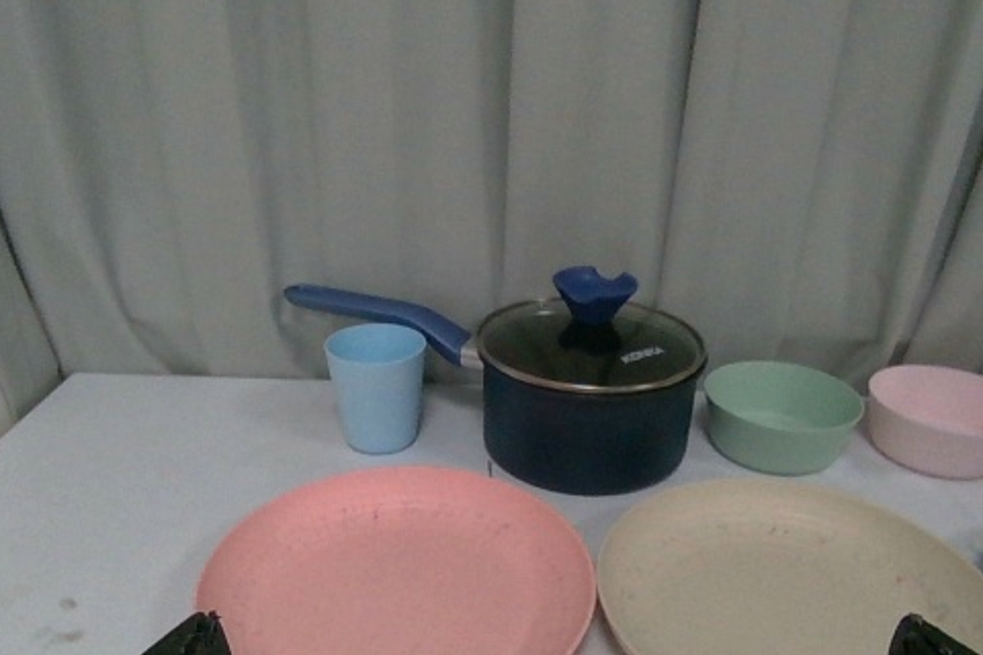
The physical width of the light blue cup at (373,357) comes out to 62 mm.
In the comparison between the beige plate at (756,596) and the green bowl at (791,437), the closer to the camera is the beige plate.
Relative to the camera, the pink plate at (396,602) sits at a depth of 483 mm.
